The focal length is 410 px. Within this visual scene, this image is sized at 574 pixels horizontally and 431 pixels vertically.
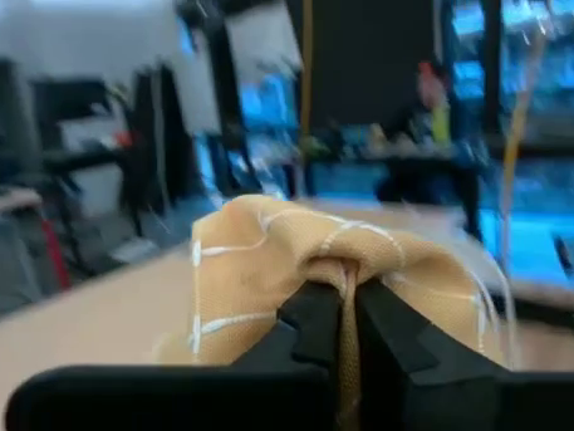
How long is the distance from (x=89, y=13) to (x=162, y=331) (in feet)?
12.004

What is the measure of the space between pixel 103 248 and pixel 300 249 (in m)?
3.854

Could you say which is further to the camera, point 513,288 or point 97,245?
point 97,245

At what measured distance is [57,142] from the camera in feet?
9.483

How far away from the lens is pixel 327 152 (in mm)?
2763

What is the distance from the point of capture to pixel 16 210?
2.629 metres

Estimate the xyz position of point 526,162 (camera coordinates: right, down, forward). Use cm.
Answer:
(57.6, -12.7, 95.9)

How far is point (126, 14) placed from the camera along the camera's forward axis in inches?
146.08

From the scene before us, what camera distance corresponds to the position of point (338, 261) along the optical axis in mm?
101

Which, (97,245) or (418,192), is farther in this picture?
(97,245)

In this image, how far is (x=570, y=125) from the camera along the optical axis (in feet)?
3.075

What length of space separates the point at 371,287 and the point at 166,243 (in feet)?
12.911

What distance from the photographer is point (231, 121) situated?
2.277 metres

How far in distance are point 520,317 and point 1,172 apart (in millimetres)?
3035

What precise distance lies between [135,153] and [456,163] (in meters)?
2.291

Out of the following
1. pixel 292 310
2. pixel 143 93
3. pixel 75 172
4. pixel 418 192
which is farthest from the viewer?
pixel 143 93

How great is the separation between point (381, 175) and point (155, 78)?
89.15 inches

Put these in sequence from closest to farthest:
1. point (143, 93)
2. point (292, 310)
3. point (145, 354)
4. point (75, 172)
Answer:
point (292, 310) < point (145, 354) < point (75, 172) < point (143, 93)

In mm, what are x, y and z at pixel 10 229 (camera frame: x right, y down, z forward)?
(-1811, 92, 2680)

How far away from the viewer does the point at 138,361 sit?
2.485ft

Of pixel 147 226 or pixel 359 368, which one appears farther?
pixel 147 226

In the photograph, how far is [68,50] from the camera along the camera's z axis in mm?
3512

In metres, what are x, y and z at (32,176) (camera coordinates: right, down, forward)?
(-1.775, -0.270, 2.850)
